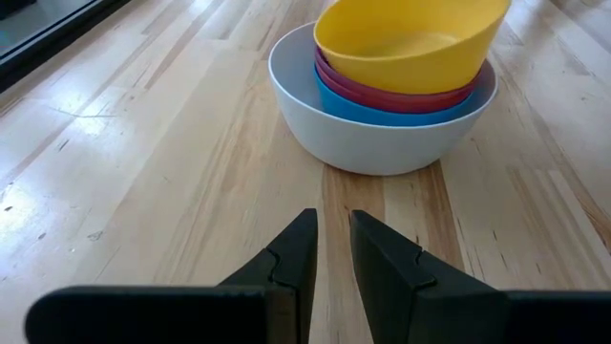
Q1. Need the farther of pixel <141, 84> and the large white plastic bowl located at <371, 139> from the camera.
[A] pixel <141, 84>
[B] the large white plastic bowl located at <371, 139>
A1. [A] pixel <141, 84>

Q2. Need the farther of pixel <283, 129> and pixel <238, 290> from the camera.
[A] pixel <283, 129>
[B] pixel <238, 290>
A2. [A] pixel <283, 129>

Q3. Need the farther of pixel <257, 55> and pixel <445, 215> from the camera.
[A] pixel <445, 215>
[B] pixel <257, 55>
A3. [B] pixel <257, 55>

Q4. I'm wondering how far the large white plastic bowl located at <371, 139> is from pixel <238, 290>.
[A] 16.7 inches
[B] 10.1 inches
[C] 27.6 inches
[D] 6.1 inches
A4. [D] 6.1 inches

